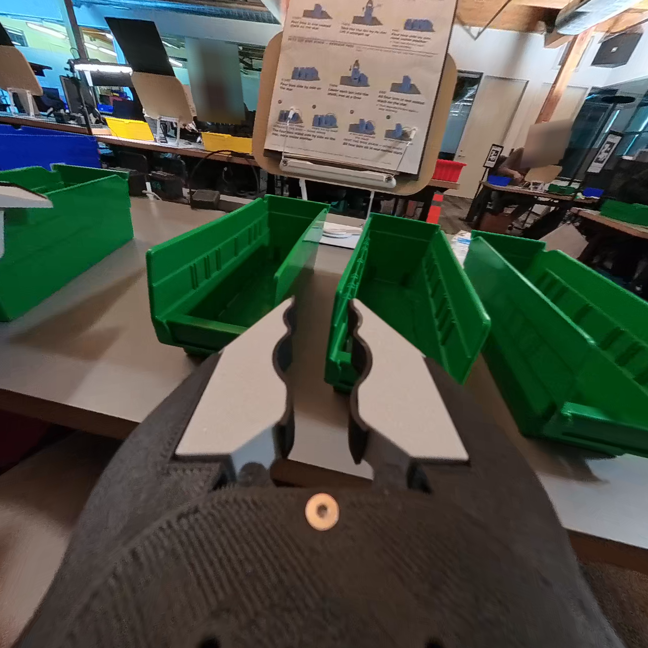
I want the depth gap: how far behind pixel (456, 425) is pixel (46, 102)?
(A) 155in (B) 84in (C) 285in
Answer: (B)
Depth estimate for pixel (290, 281), please.
(A) 45in (B) 21in (C) 10in
Answer: (C)
Not the pixel distance, the real one: how far is pixel (290, 281) from pixel (385, 414)?
(A) 4in (B) 8in
Answer: (B)
What distance separates pixel (240, 432) from pixel (580, 341)?
(A) 3in (B) 5in (C) 16in (D) 9in
Answer: (D)
How far into the scene is pixel (385, 414), counting from the camera, in inches? A rough figure will do.
Answer: 3in
Please report the distance between the lens and pixel (240, 432). Answer in inches. A rough figure will do.
Answer: 3in
Looking at this photo, is pixel (580, 341) or pixel (490, 371) farther from where the picture was taken?
(A) pixel (490, 371) (B) pixel (580, 341)
Answer: (A)
